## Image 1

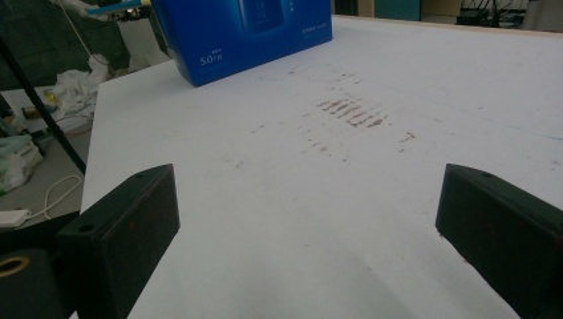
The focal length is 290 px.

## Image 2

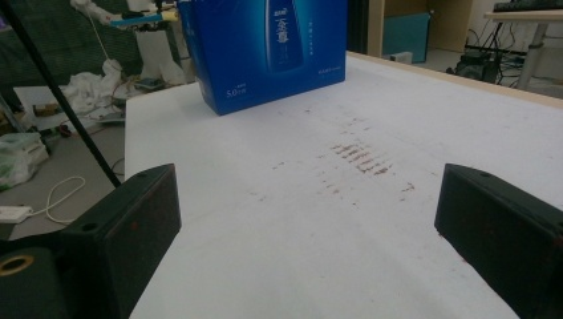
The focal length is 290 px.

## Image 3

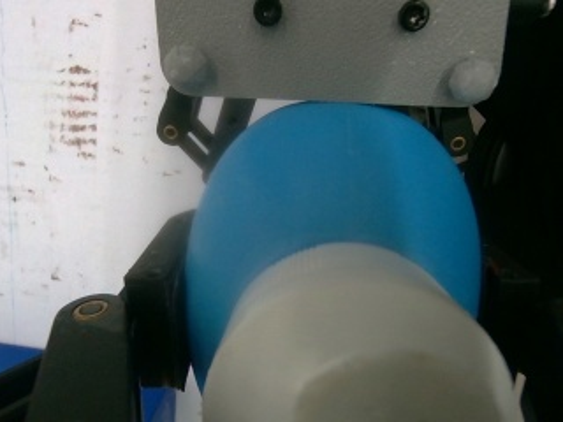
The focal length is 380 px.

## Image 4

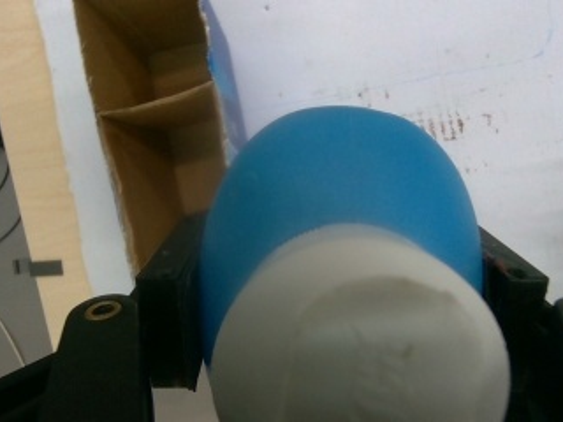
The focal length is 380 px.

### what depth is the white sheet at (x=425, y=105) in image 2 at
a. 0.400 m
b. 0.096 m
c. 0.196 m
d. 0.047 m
a

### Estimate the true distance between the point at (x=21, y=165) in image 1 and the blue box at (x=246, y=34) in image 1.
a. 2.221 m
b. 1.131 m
a

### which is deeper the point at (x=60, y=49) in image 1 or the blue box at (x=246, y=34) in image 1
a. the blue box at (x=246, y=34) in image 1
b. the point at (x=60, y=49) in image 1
b

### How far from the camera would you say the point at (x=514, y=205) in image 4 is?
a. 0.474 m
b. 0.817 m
a

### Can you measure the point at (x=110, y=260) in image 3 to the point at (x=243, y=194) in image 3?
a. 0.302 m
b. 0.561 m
a

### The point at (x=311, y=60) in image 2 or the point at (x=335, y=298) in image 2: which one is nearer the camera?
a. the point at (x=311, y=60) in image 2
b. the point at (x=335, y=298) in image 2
b

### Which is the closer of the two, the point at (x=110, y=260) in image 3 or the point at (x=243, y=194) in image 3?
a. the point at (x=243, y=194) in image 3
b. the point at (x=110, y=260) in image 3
a

